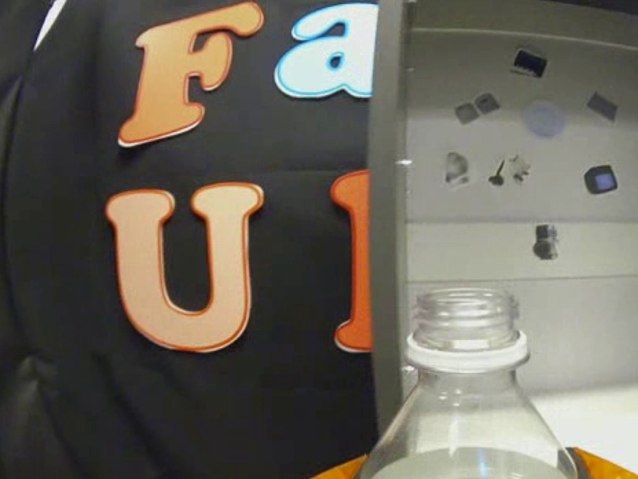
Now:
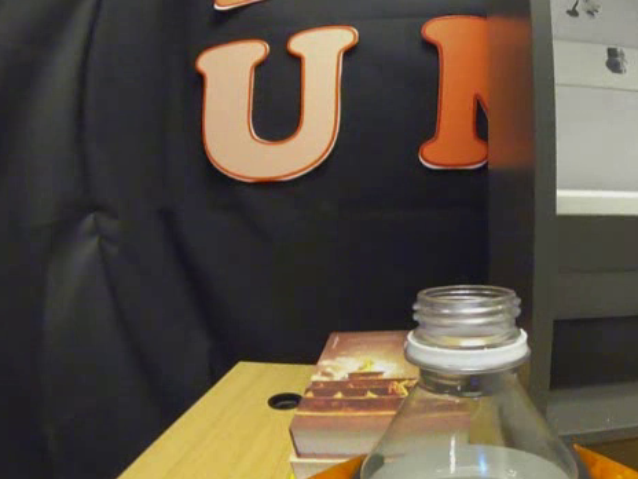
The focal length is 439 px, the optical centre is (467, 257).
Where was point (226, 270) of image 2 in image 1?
[160, 427]
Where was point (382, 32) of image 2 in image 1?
[291, 188]
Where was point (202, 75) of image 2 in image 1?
[113, 225]
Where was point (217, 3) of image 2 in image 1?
[122, 137]
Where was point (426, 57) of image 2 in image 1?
[338, 223]
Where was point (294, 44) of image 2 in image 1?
[198, 202]
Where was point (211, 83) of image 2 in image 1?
[121, 236]
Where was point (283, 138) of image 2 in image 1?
[197, 309]
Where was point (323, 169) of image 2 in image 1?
[239, 346]
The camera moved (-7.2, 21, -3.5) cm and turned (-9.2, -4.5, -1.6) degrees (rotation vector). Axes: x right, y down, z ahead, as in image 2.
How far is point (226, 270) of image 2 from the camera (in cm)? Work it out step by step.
Same point in image 1: (160, 427)
Lens distortion: too large to triangulate
Depth by eye ≈ 74.5 cm
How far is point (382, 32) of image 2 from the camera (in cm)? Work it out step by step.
Same point in image 1: (291, 188)
Lens distortion: too large to triangulate
Depth by eye ≈ 66.4 cm
